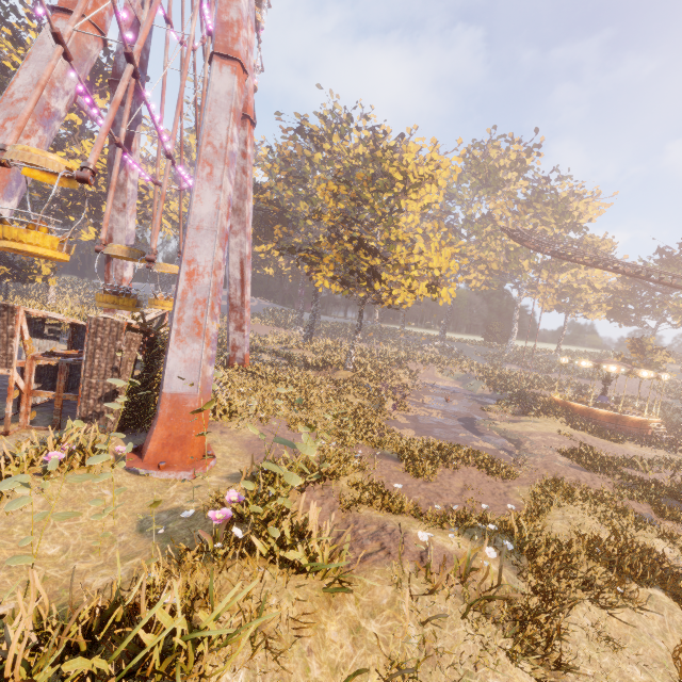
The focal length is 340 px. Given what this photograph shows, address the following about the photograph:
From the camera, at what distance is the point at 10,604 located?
5.46 meters

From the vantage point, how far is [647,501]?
1312 cm

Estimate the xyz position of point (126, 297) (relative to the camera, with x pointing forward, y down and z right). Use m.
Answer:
(14.00, -1.77, -8.82)

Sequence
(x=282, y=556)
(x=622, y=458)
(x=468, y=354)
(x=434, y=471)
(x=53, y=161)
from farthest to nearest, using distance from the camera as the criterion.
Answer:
(x=468, y=354), (x=622, y=458), (x=434, y=471), (x=53, y=161), (x=282, y=556)

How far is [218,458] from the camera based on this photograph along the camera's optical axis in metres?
11.6

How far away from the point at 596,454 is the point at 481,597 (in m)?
16.3

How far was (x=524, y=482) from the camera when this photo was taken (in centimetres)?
1377

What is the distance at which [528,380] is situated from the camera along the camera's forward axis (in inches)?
1578

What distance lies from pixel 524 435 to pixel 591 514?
10690 millimetres

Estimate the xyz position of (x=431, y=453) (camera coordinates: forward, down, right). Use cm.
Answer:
(1451, 478, 383)

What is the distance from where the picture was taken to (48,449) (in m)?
8.27

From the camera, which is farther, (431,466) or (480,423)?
(480,423)

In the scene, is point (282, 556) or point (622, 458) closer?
point (282, 556)

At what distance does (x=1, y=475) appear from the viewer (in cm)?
805

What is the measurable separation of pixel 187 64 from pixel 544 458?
983 inches

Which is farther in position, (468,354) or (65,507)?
(468,354)

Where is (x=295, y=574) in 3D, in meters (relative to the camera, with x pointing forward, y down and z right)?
(6.03, 4.14, -0.80)

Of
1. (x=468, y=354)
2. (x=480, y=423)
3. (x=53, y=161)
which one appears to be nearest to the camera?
(x=53, y=161)

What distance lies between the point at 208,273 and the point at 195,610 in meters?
9.78

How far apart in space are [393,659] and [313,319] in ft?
133

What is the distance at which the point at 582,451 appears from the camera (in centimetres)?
1805

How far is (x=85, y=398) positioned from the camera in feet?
35.7

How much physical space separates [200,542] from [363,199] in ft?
80.6
